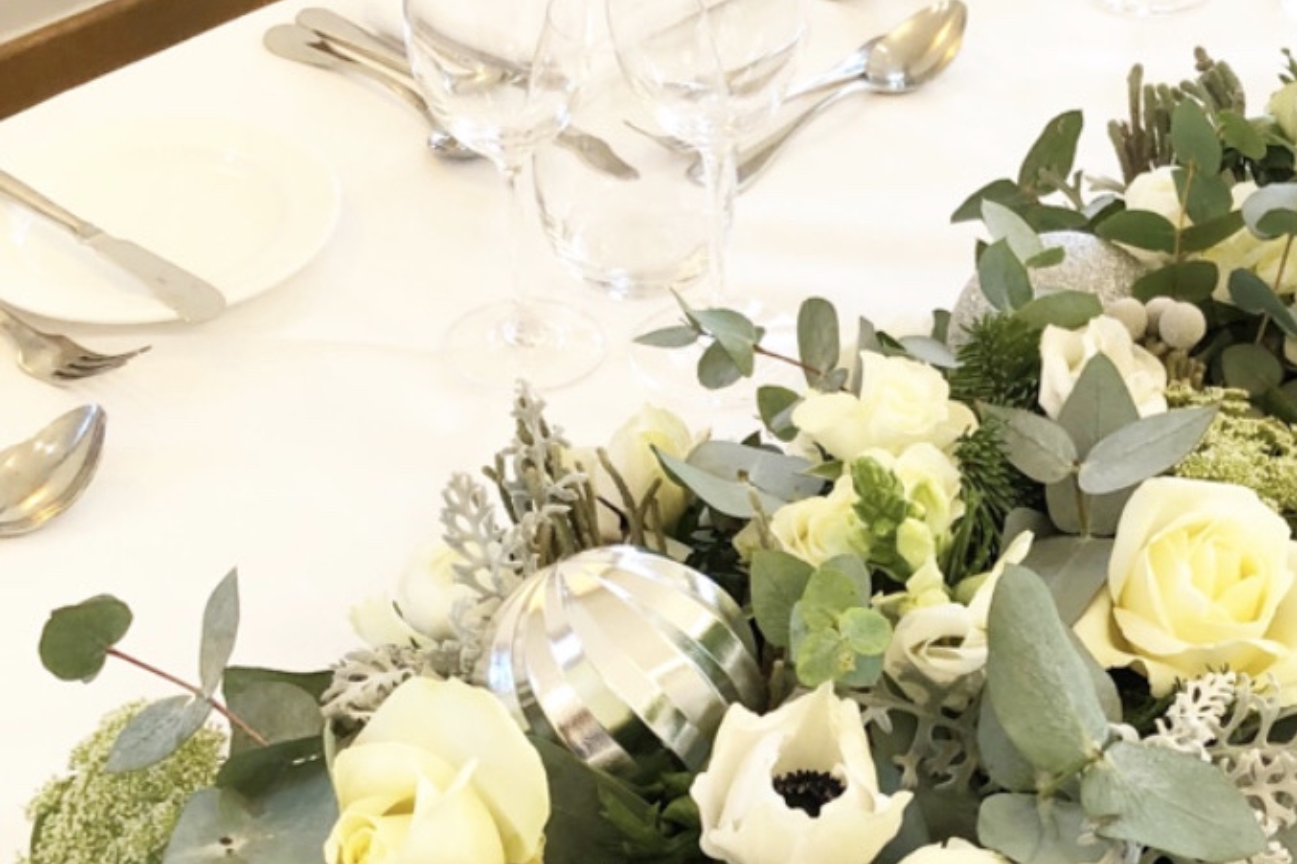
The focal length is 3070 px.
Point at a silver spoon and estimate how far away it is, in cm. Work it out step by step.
Pixel: (874, 73)
Edge pixels: (738, 159), (966, 12)
Span in pixels = sqrt((966 - 738)^2 + (159 - 12)^2) = 271 px
Actual span ≈ 13.8 cm
Distance = focal length * actual span / span in pixels = 3070 * 13.8 / 271 = 156.3 cm
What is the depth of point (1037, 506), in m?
1.121
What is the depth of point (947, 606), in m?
1.035
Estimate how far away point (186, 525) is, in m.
1.301
